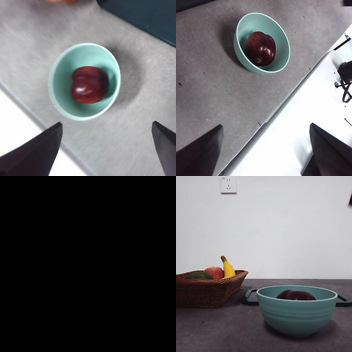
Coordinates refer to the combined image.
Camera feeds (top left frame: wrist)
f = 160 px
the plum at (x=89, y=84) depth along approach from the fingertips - 5.4 inches
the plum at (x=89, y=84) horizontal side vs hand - left
